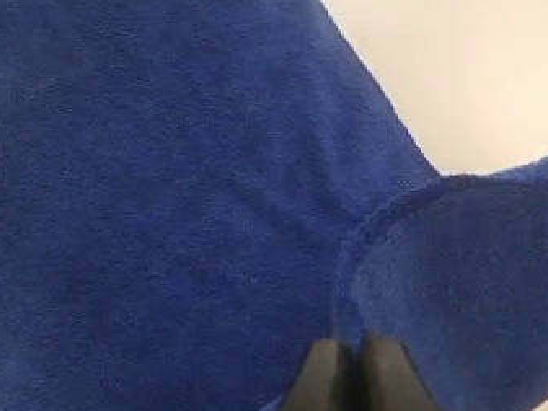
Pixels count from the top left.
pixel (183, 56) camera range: 0.418 m
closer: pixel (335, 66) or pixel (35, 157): pixel (35, 157)
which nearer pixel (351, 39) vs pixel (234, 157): pixel (234, 157)
